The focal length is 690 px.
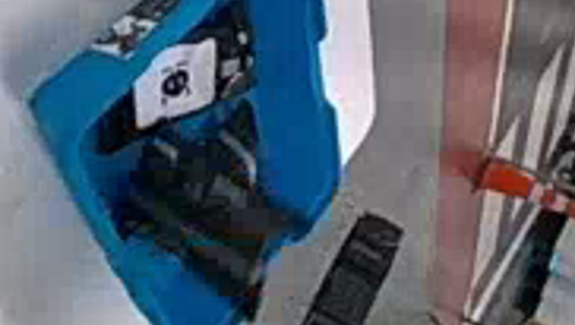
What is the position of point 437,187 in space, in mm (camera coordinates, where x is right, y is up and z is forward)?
(923, -152, 4342)

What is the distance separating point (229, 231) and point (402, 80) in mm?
2681

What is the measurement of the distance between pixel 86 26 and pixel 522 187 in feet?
14.88

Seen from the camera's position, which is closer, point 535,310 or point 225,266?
point 225,266

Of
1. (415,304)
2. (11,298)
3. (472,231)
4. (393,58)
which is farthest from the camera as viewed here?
(472,231)

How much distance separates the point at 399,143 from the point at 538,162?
3.91 meters

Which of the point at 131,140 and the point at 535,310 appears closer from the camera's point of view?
the point at 131,140

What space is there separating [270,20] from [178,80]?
0.311 feet

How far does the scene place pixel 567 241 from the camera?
812.5 cm

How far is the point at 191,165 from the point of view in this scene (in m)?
0.52

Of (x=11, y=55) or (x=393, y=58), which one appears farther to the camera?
(x=393, y=58)

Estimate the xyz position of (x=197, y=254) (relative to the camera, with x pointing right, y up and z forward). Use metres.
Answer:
(-0.068, -0.067, 0.509)

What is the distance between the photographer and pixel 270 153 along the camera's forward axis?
0.64m

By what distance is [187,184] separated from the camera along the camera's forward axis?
1.680ft

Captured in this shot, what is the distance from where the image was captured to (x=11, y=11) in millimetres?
374

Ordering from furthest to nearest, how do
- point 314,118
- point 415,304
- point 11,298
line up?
point 415,304
point 314,118
point 11,298

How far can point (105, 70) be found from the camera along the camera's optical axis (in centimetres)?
38.6

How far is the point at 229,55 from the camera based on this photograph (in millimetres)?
492

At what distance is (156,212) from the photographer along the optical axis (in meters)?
0.51

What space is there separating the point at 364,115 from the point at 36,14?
53.7 cm

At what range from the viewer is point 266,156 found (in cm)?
64.6

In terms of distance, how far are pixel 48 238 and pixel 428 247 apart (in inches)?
175.03

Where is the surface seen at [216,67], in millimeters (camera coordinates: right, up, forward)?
(-52, 69, 491)
